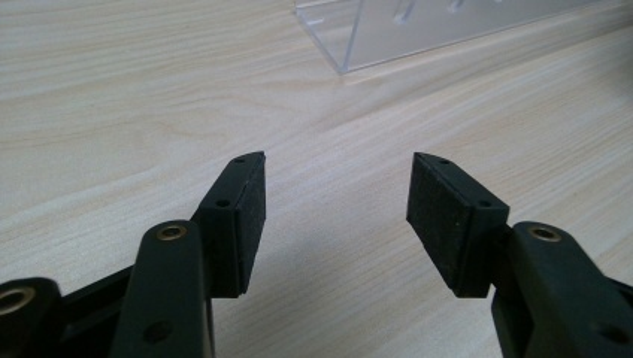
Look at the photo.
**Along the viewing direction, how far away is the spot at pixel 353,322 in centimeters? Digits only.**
12

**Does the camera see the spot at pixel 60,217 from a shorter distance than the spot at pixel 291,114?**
Yes

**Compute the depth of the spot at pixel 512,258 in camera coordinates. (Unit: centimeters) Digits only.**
7

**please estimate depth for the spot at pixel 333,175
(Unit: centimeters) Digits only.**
15

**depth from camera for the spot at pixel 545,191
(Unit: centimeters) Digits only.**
16

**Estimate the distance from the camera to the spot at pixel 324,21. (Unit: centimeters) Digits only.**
21

